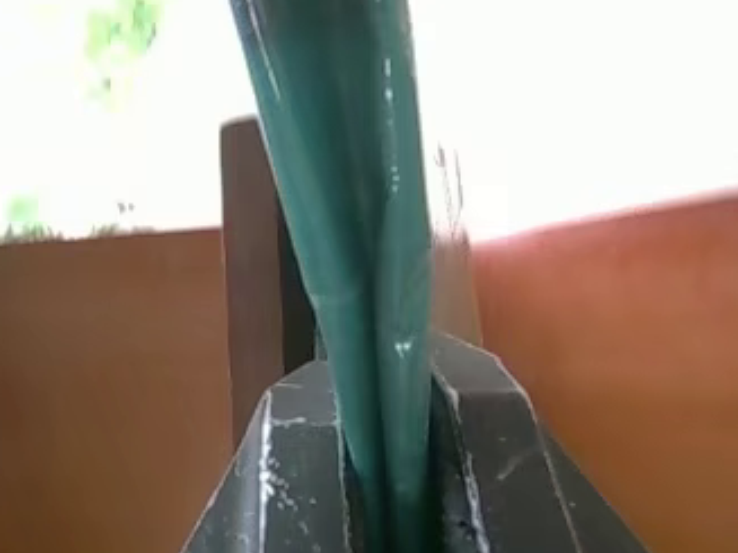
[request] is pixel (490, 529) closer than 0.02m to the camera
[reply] No
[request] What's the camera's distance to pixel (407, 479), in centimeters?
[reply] Pixel (407, 479) sits about 6.7cm away.
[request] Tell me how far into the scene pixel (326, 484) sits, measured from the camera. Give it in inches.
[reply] I'd estimate 2.5in.
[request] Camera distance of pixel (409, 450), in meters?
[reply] It's roughly 0.067m from the lens.
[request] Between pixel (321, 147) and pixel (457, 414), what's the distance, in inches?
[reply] Roughly 0.9in in a straight line.
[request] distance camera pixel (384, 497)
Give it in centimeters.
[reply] I'd estimate 6.8cm.
